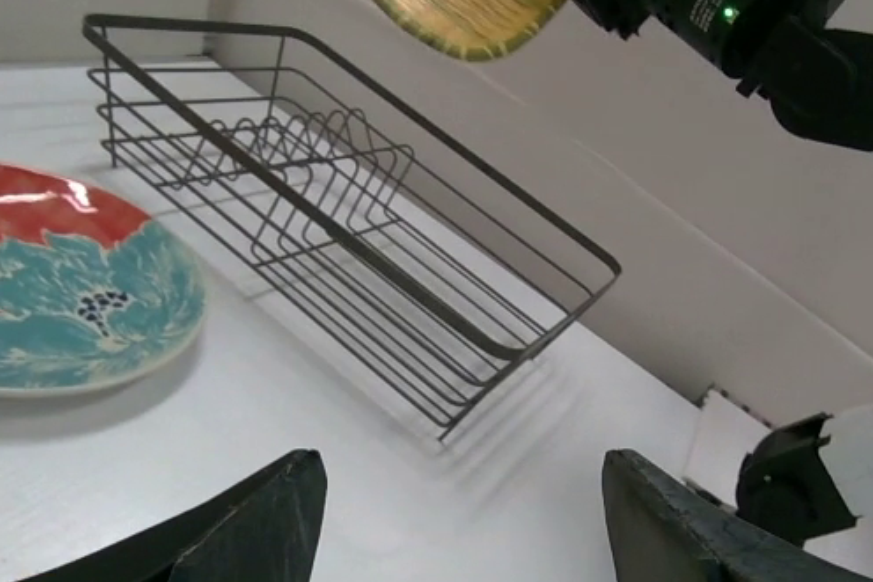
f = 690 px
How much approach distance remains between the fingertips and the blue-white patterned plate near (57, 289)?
The remaining forward travel before the fingers are even with the blue-white patterned plate is 236 mm.
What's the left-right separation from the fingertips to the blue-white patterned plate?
The left-right offset of the blue-white patterned plate with respect to the end effector is 263 mm left.
